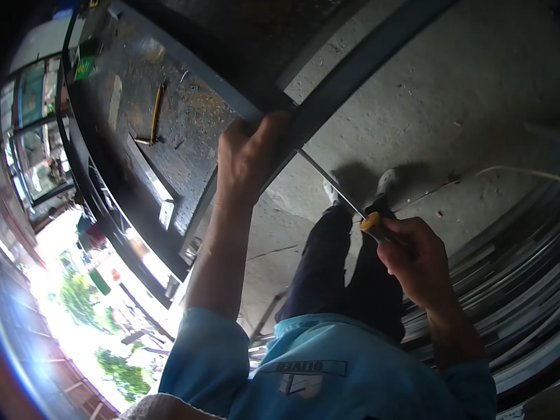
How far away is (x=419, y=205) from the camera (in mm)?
882

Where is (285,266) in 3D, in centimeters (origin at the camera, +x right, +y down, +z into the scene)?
(3.3, 40.6, 151.6)

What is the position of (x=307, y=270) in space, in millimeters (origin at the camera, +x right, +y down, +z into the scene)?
(77, 172, 599)

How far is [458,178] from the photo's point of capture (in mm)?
730

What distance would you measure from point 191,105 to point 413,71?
2.793ft

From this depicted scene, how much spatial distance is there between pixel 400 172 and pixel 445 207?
0.300 meters

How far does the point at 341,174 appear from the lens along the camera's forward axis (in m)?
0.973

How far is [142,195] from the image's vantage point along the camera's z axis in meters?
0.495

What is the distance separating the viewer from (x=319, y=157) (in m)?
0.985

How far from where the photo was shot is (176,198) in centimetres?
43.7

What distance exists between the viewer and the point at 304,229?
1.302 metres

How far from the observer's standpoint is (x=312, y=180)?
107.5 centimetres

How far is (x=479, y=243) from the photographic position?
1.581 ft

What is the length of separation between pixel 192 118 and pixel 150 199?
0.924 feet

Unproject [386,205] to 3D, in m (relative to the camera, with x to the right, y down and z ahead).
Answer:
(0.463, -0.017, 0.868)

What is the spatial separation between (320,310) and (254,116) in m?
0.446
